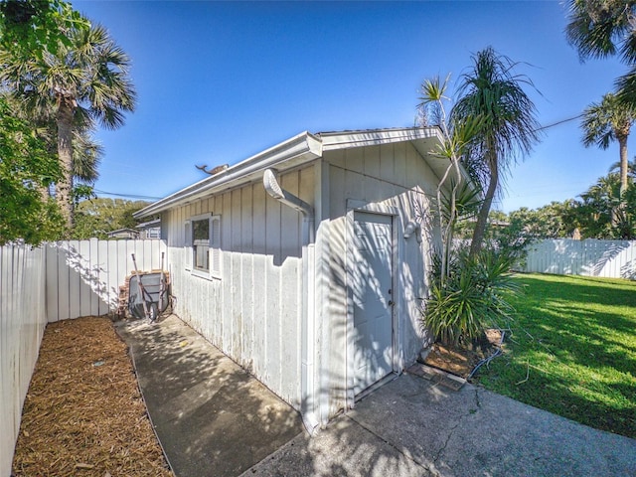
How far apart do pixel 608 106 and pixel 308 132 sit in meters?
18.4

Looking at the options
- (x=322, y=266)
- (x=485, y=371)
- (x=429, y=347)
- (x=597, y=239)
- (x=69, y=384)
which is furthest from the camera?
(x=597, y=239)

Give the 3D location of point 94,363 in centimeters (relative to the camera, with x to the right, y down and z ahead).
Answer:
(-333, 186, 381)

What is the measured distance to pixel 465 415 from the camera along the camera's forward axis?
285 cm

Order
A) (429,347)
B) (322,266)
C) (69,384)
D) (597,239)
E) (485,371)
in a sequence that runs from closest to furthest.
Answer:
(322,266)
(69,384)
(485,371)
(429,347)
(597,239)

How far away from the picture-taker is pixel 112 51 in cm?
761

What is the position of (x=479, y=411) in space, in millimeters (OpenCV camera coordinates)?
(1838, 1974, 2902)

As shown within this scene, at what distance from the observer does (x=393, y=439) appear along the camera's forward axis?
2.51 metres

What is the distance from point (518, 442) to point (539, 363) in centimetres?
213

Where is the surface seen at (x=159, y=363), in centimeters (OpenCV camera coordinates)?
(-253, 199, 407)

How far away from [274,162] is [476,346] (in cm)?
466

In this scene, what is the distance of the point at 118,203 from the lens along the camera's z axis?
34.8m

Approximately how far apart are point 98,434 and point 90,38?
31.9 feet

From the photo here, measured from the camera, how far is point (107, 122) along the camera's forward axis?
8.59 metres

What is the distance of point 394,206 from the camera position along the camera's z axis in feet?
12.1

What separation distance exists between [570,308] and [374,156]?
7.51 meters

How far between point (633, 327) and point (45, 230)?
414 inches

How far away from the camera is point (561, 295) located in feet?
27.0

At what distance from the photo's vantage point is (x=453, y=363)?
402 cm

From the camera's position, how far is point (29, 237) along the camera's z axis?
10.4 feet

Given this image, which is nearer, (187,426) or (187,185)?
(187,426)

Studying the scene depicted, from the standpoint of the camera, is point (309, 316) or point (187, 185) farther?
point (187, 185)

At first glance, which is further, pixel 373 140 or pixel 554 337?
pixel 554 337
